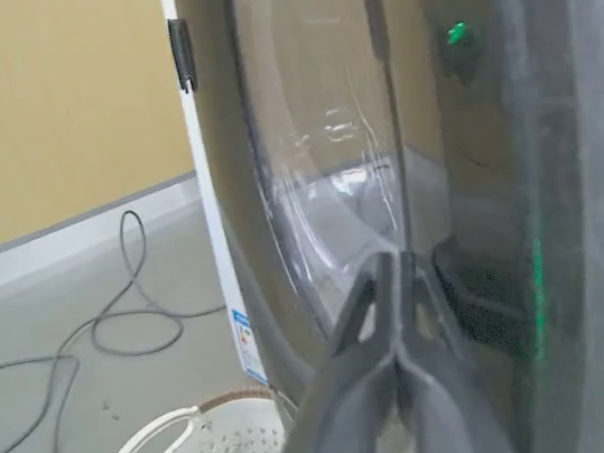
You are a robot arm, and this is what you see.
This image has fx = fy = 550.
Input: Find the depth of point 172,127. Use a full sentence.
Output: The z-distance from the camera to point 172,127 is 1234mm.
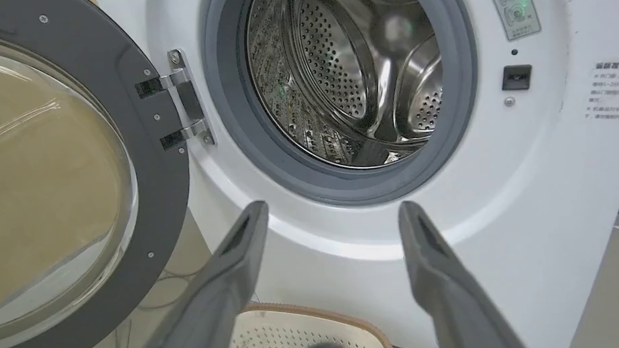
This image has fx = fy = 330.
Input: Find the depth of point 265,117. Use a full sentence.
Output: The z-distance from the camera to point 265,117 is 531mm.
